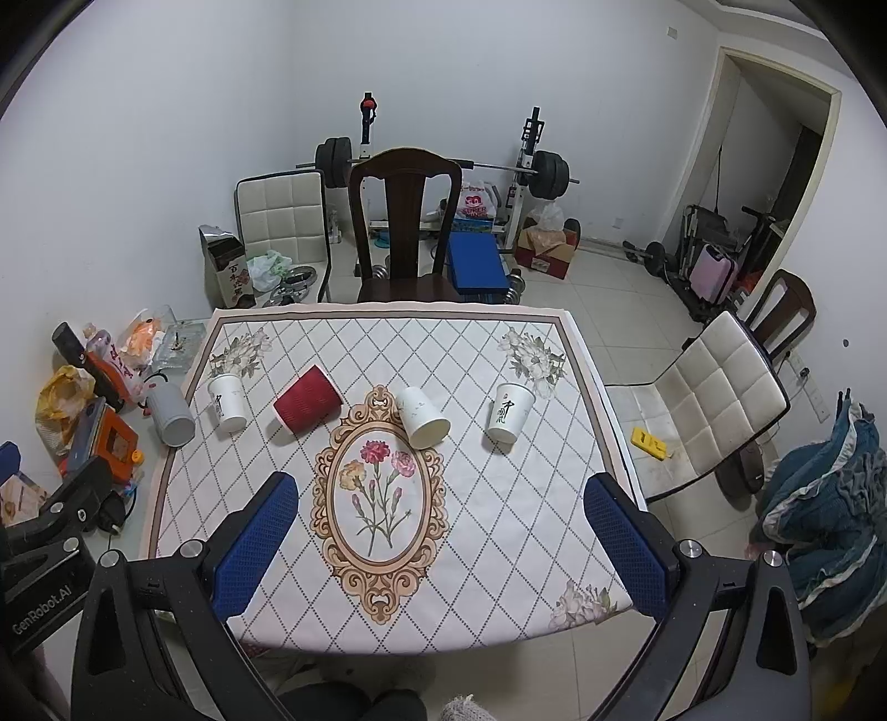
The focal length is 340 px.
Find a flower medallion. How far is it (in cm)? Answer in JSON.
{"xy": [377, 499], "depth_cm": 49.5}
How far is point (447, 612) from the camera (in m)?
0.397
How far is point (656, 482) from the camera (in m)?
0.842
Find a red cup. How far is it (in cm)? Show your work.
Position in the image: (306, 405)
Edges: (292, 384), (319, 420)
Span in the image = √((319 − 292)² + (420 − 384)²) = 45 px
Actual span ≈ 7.3 cm
Distance from the camera = focal length × actual span / span in the image = 340 × 7.3 / 45 = 55.2 cm
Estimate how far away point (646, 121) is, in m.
1.611
